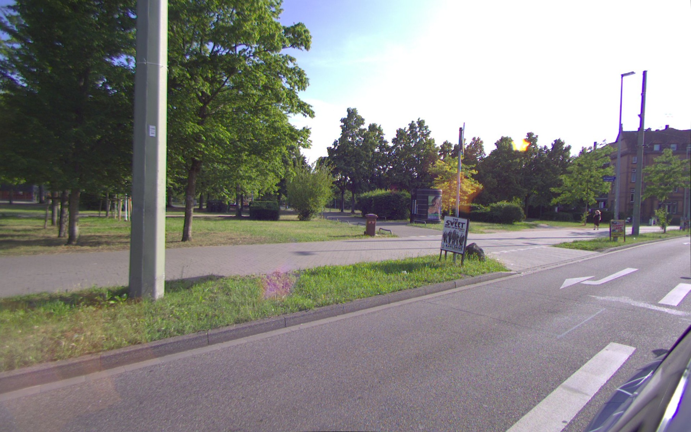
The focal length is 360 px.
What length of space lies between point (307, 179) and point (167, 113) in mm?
23321

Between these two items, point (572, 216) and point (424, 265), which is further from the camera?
point (572, 216)

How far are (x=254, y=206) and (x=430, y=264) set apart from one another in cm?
2075

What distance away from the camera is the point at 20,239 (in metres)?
10.3

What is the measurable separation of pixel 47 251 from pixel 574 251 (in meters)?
16.4

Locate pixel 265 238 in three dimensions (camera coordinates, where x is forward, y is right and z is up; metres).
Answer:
(12.34, -2.61, -0.90)

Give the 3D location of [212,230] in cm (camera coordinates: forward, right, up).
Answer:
(1541, -555, -80)

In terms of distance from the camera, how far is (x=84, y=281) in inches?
223

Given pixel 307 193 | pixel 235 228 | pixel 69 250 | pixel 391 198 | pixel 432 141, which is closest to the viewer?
pixel 69 250

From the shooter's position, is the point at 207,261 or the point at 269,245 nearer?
the point at 207,261

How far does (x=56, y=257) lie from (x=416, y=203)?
24213mm

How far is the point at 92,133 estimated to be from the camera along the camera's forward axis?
836cm

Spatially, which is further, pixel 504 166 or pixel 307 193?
pixel 504 166

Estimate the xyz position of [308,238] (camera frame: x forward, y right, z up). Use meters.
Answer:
(12.76, -1.14, -0.93)

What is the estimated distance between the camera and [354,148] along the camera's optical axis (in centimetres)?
4537

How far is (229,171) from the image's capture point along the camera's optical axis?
1180 cm

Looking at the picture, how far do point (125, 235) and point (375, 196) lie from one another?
23.0 metres

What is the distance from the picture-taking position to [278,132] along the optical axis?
463 inches

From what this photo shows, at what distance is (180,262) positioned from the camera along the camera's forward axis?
7461 mm

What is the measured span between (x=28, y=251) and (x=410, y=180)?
46.5 metres

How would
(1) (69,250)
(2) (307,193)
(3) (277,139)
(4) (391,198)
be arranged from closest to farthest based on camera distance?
(1) (69,250) < (3) (277,139) < (2) (307,193) < (4) (391,198)

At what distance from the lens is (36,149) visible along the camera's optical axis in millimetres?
8986

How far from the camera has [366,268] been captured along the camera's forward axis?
7580 mm
